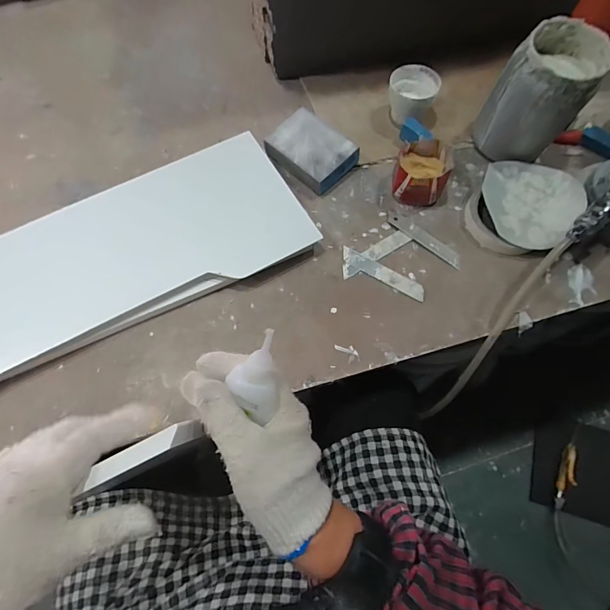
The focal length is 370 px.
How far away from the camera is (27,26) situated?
585 mm

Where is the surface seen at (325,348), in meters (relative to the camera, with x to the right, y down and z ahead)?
(0.021, 0.044, 0.383)

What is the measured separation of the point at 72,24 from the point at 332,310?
61.6 centimetres

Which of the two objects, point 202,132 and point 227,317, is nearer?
point 227,317

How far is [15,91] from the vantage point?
20.76 inches

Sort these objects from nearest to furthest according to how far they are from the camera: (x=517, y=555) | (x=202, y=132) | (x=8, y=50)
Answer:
(x=202, y=132) → (x=8, y=50) → (x=517, y=555)

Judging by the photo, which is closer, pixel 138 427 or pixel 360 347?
pixel 138 427

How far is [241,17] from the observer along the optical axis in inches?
22.93

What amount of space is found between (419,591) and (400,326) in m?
0.225

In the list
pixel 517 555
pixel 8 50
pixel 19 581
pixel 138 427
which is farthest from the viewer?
pixel 517 555

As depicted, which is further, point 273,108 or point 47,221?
point 273,108

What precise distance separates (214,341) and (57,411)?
16.1 centimetres

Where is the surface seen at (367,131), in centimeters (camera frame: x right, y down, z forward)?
(8.2, -22.8, 49.2)

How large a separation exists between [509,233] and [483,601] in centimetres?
34.0

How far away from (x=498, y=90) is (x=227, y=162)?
31.9 centimetres

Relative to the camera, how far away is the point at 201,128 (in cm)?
50.6

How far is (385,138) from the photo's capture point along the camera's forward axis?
0.489 m

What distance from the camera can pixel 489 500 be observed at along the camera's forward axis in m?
1.113

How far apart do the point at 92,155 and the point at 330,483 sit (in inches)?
19.75

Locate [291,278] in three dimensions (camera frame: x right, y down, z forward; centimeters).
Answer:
(-1.5, -2.9, 41.3)

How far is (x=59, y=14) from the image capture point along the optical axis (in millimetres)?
597

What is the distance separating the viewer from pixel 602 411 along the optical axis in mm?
1206

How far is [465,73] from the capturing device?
548 millimetres
